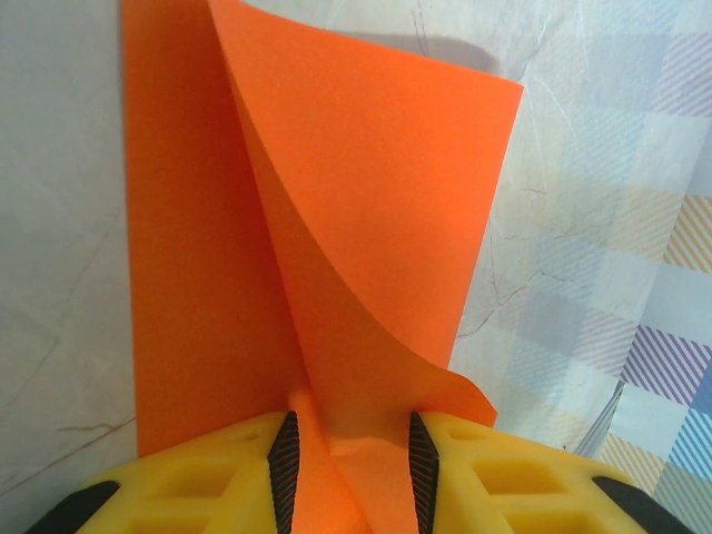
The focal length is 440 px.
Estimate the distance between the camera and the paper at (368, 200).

Approximately 90 millimetres.

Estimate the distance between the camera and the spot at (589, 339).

Approximately 316 millimetres.

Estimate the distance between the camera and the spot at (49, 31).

Approximately 46 millimetres.

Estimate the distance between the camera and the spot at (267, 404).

Approximately 88 millimetres.

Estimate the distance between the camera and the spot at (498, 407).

Approximately 204 millimetres.

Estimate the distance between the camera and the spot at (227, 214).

Approximately 68 millimetres.

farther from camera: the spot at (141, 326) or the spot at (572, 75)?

The spot at (572, 75).

